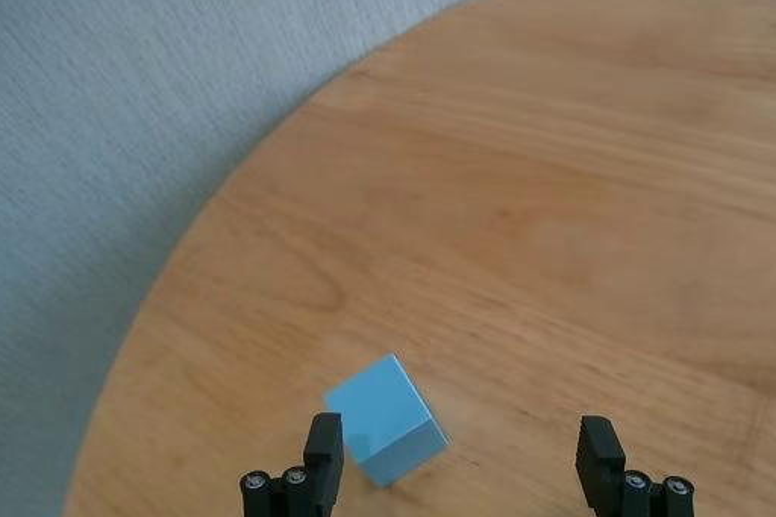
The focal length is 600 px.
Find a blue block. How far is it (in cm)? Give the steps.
Location: (391, 431)
Edges: (356, 376), (413, 467)
Apparent size = √((413 − 356)² + (467 − 376)²) = 107 px
True size ≈ 3.9 cm
Distance = focal length × true size ÷ apparent size = 600 × 3.9 ÷ 107 = 21.9 cm
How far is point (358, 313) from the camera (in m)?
0.265
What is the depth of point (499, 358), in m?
0.238
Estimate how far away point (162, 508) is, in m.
0.234
